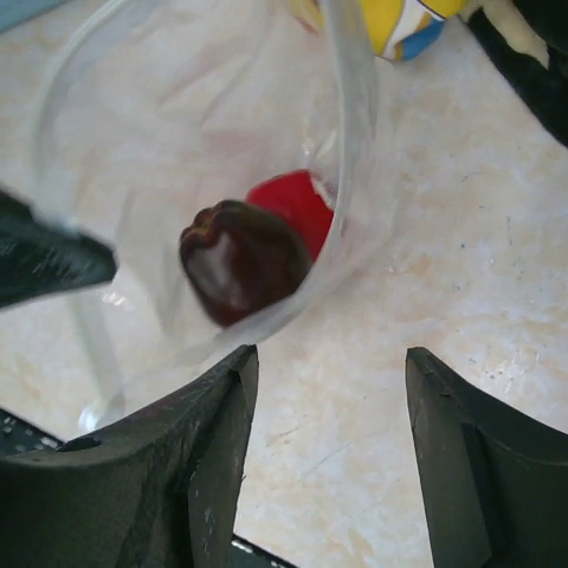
The red fruit near x=245, y=260 is approximately seven centimetres in width.
